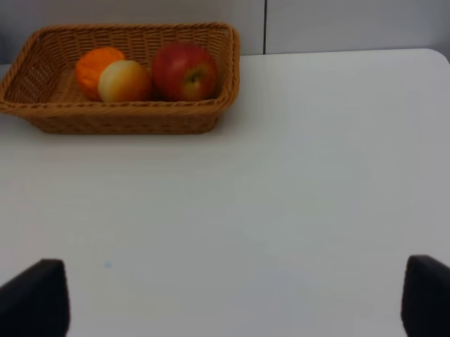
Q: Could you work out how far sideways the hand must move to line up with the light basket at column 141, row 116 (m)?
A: 0.10 m left
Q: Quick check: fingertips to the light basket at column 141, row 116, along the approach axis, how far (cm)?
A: 39 cm
